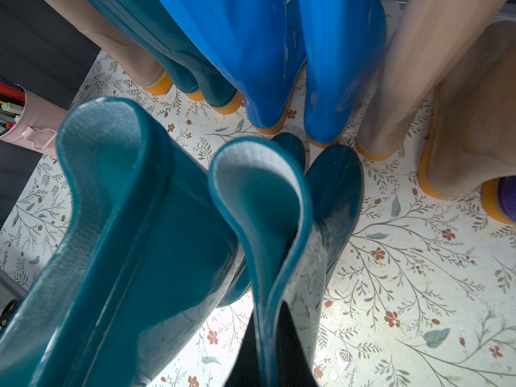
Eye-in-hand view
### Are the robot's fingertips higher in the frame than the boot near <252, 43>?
no

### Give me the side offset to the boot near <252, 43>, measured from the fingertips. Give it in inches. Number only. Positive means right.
-0.8

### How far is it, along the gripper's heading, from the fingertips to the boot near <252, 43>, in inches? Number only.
6.4

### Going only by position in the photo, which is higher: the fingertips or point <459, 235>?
point <459, 235>

